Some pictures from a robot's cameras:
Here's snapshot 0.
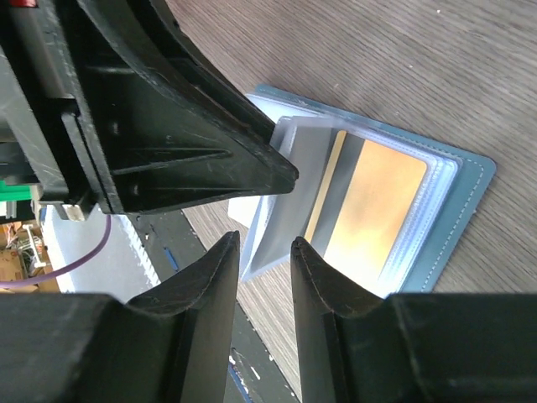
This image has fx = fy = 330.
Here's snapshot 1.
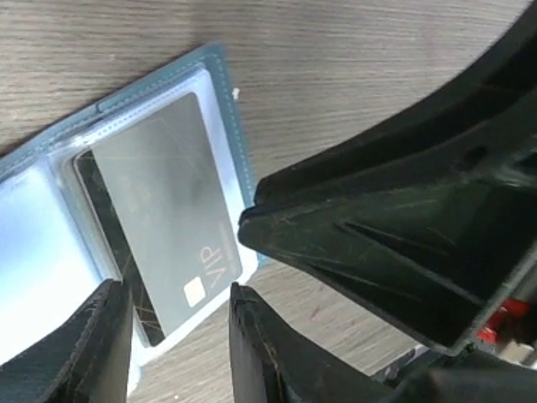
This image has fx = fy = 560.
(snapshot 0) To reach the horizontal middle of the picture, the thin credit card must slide left.
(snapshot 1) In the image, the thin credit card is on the left.
